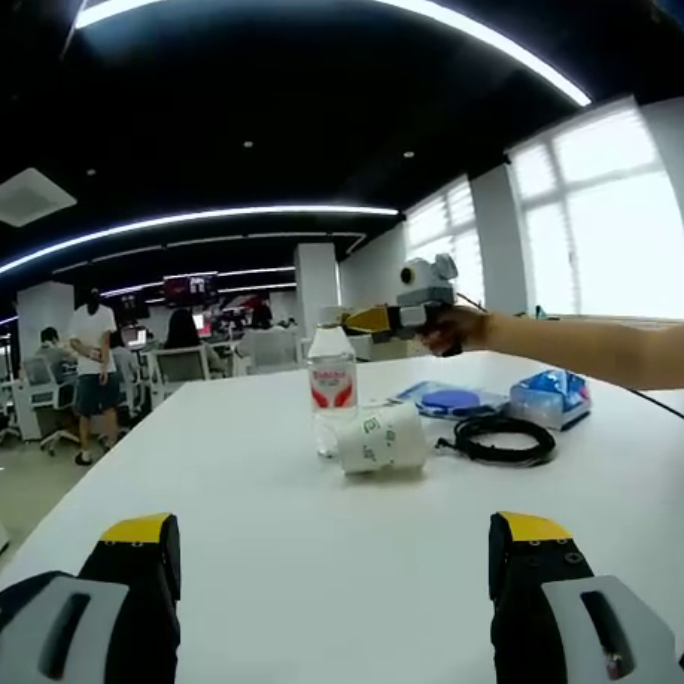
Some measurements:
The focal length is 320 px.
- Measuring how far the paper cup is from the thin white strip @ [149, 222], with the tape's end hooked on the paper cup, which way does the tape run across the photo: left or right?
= left
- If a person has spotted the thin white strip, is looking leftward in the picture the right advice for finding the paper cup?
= no
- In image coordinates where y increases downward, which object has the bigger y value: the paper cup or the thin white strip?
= the paper cup
